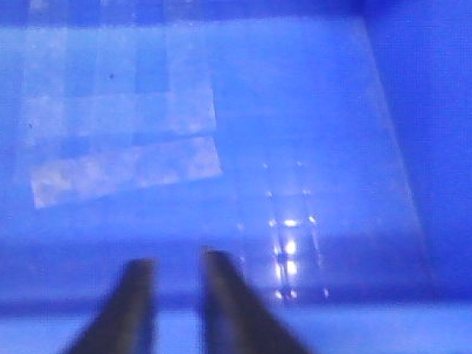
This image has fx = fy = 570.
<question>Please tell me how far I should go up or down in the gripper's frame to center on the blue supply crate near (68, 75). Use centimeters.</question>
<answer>Move 3.2 centimetres down.</answer>
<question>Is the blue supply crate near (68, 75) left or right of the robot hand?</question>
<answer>From what I can see, left.</answer>
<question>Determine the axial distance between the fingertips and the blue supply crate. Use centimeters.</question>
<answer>Close to 31.4 centimetres.</answer>
